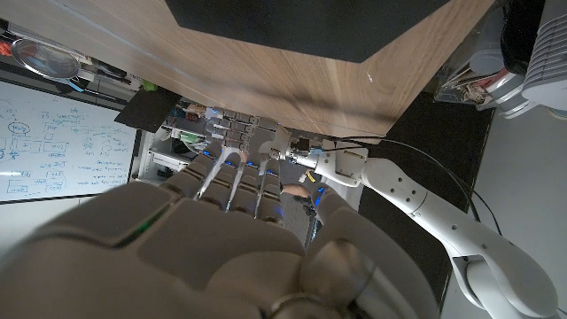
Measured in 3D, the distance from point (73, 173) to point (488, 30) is 2.80 m.
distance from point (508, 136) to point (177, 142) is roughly 2.77 m
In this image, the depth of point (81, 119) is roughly 1.61 m.
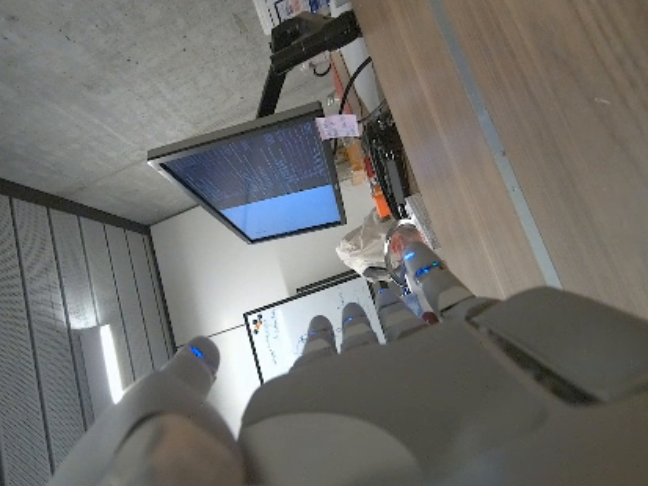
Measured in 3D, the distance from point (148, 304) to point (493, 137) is 2.38 m.
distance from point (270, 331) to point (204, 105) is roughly 1.18 m
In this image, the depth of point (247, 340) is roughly 2.24 m.
